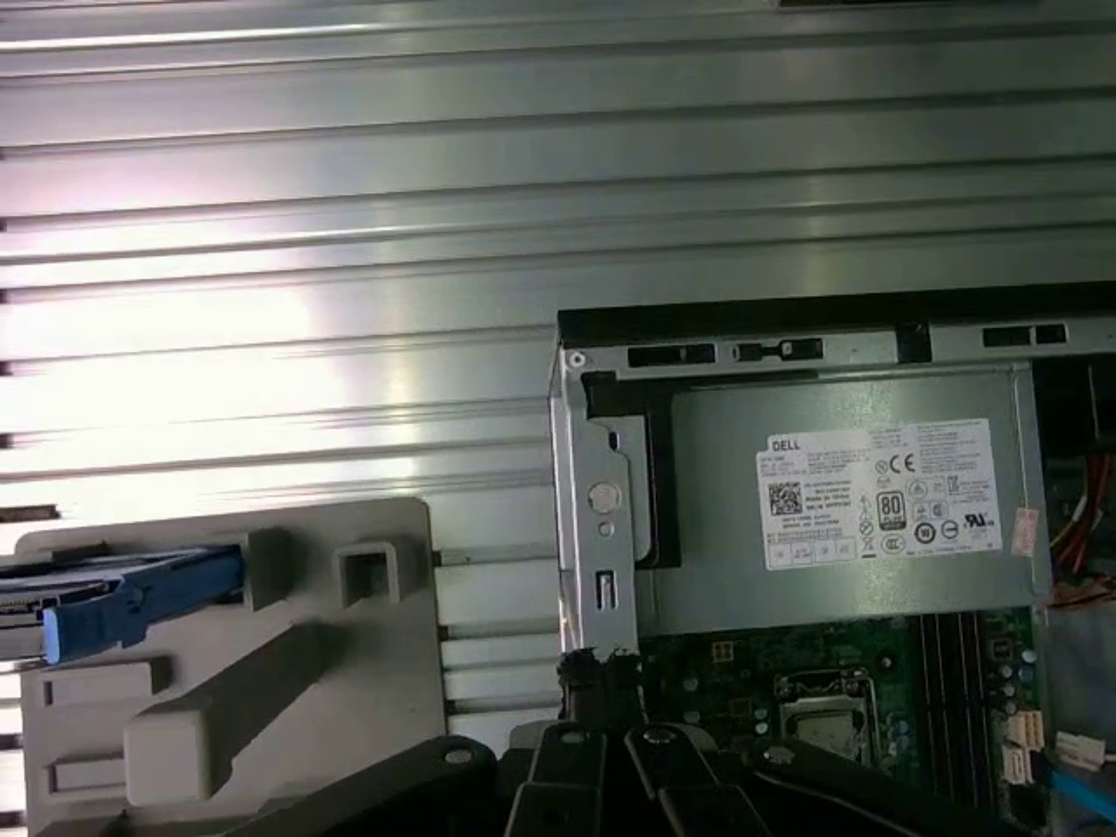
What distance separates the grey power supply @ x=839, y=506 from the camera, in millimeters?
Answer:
About 218 mm.
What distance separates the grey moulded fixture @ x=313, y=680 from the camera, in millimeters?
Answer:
About 349 mm.
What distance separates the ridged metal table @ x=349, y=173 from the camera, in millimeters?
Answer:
About 381 mm.
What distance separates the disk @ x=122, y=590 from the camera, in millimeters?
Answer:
About 233 mm.
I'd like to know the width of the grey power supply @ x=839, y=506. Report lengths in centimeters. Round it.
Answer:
About 8 cm.
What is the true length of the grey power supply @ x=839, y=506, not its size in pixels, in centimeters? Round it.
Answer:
About 12 cm.
